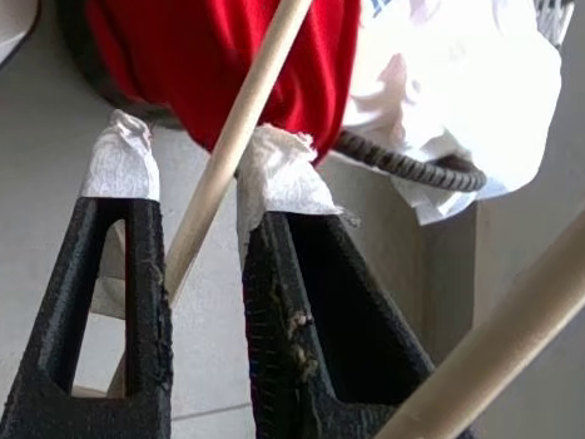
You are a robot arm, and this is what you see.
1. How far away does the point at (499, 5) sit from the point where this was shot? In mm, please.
Its depth is about 592 mm.
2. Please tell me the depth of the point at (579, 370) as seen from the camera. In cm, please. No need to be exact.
Looks like 90 cm.
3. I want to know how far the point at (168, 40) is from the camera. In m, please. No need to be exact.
Approximately 0.47 m.
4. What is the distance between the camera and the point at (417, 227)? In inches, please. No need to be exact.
41 in, roughly.
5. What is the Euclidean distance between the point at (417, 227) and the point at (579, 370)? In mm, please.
Approximately 246 mm.
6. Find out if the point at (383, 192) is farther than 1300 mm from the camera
No.
